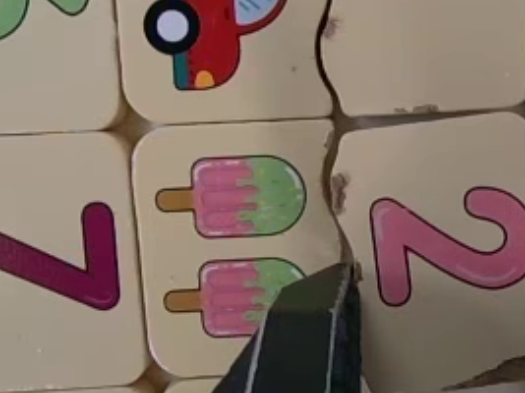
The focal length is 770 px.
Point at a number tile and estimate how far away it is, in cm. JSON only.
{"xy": [445, 224], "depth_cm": 9.7}
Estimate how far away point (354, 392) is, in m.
0.087
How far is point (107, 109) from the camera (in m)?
0.101
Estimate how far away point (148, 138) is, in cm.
10.2
